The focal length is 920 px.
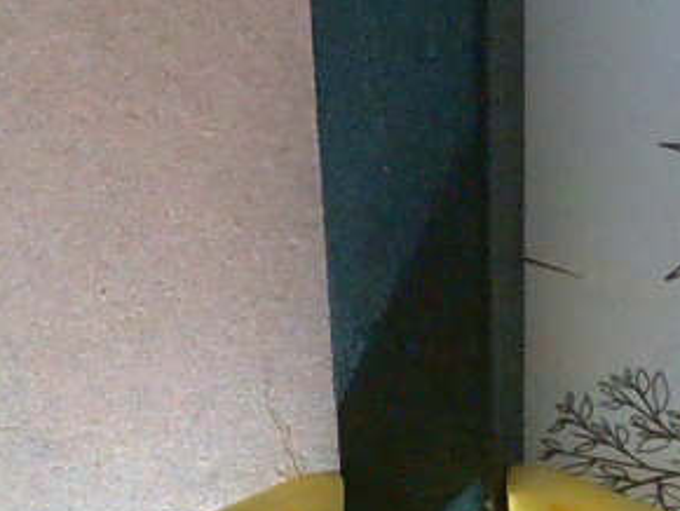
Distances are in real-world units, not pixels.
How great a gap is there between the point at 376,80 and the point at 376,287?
0.065ft

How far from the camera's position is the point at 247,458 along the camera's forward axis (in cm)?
11.4

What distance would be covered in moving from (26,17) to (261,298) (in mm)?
41

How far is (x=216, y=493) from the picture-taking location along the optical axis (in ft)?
0.387

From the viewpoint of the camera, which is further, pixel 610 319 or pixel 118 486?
pixel 118 486

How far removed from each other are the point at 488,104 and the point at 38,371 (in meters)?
0.073

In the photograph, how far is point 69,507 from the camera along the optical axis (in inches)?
5.08

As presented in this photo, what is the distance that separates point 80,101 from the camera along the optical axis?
105 millimetres

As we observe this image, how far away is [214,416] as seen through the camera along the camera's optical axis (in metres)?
0.114

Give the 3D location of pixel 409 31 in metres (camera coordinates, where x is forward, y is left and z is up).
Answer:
(0.078, -0.006, 0.020)

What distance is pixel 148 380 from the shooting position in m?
0.116

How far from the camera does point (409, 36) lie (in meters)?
0.079

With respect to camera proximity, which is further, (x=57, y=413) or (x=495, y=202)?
(x=57, y=413)

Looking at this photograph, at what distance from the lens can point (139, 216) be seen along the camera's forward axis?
0.351 ft

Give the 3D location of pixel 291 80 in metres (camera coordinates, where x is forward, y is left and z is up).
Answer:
(0.093, 0.005, 0.018)

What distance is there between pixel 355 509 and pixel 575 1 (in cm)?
5.6

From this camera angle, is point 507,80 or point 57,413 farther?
point 57,413

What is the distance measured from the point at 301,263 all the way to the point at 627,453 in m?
0.039

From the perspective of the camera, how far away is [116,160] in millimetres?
106

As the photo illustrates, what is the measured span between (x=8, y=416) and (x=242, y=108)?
0.058 meters

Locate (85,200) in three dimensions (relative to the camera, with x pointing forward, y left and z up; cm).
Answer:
(10.9, 3.0, 0.7)
